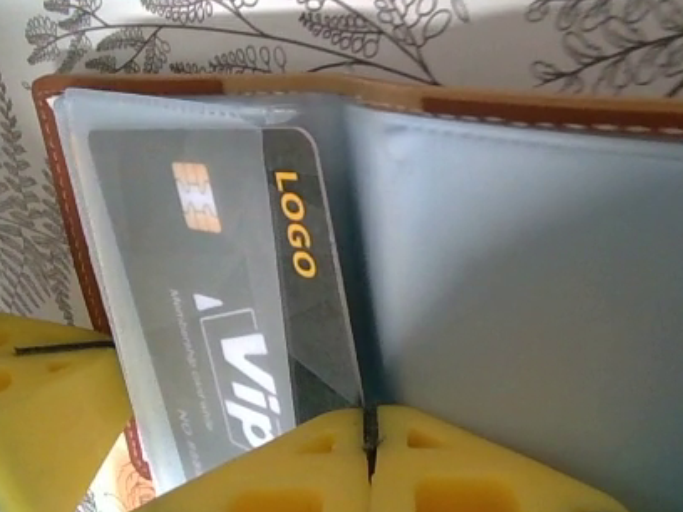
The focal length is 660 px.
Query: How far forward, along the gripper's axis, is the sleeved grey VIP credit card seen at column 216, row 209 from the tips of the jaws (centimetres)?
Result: 1.9 cm
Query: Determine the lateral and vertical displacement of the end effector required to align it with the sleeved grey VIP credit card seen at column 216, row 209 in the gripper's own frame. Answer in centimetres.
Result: Left 2.3 cm, then up 2.7 cm
